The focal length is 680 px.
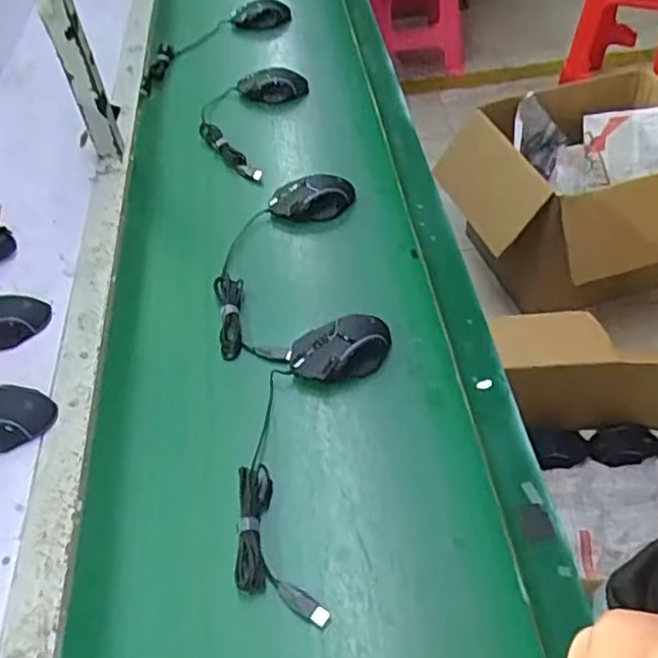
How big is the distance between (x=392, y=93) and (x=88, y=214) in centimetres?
48.6

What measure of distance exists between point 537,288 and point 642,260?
0.736ft

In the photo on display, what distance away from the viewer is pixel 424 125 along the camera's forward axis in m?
1.93

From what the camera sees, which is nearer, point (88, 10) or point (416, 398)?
point (416, 398)

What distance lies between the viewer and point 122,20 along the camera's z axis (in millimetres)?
1212

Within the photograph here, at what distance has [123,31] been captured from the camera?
1216 millimetres

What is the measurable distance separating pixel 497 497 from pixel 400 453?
0.10 m

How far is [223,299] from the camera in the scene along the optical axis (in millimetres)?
821

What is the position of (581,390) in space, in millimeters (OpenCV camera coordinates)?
(433, 106, 1166)

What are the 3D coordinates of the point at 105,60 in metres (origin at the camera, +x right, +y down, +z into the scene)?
(-0.398, -0.477, 1.208)

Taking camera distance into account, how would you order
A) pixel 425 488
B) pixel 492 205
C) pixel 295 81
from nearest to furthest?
1. pixel 425 488
2. pixel 295 81
3. pixel 492 205

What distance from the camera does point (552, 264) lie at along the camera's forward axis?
4.861ft

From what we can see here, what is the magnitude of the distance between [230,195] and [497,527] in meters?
0.61

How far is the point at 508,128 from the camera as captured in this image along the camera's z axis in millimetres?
1565

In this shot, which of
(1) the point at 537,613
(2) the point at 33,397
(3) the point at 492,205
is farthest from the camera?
(3) the point at 492,205

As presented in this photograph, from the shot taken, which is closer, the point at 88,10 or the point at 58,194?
the point at 58,194

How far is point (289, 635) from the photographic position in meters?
0.56

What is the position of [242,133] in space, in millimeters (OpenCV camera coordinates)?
(-133, -301, 1050)

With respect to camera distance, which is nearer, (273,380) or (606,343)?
(273,380)

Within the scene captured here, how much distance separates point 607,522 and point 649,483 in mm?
113

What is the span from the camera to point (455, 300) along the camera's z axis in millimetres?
789

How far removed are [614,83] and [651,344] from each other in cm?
61.3

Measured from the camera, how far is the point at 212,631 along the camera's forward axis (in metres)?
0.57
